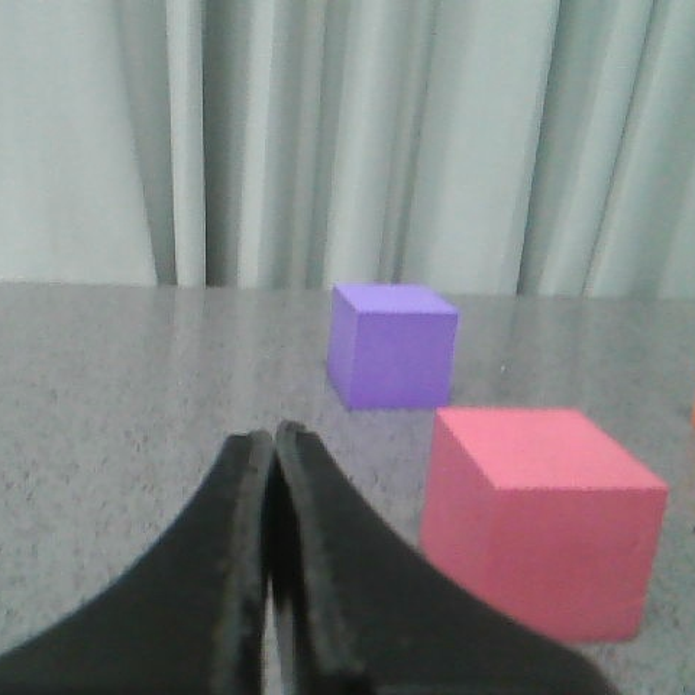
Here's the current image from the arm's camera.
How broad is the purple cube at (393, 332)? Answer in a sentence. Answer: The width of the purple cube at (393, 332) is 7.8 cm.
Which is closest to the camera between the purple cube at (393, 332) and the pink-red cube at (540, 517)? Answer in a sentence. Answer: The nearer to the camera, of the purple cube at (393, 332) and the pink-red cube at (540, 517), is the pink-red cube.
